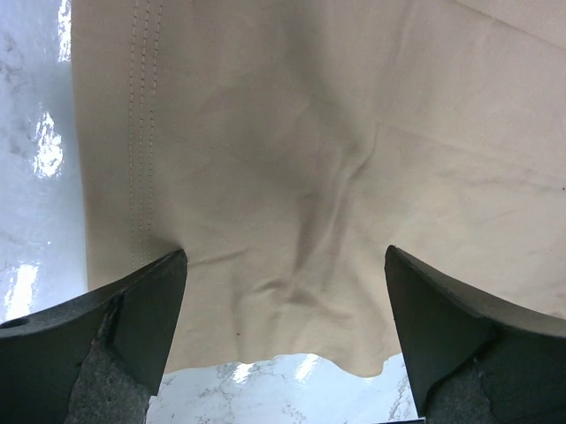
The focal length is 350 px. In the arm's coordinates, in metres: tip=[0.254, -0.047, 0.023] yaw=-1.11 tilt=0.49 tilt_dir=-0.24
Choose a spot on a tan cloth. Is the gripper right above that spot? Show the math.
Tan cloth: at (279, 139)
Spot straight below the gripper: (272, 236)
Offset right in the image ≈ 0.003 m
Offset up in the image ≈ 0.047 m
Image right, in the arm's axes = (cos(yaw), sin(yaw)) = (cos(-1.11), sin(-1.11)) = (0.445, -0.896)
Image up, in the arm's axes = (-sin(yaw), cos(yaw)) = (0.896, 0.445)
Move = offset right × image right + offset up × image up = 0.003 × (0.445, -0.896) + 0.047 × (0.896, 0.445) = (0.043, 0.018) m
Target = tip + move = (0.254, -0.047) + (0.043, 0.018) = (0.297, -0.029) m
Length of the move = √(0.043² + 0.018²) = 0.047 m
Lined up (within 0.02 m)? 0.047 ≥ 0.02, so no
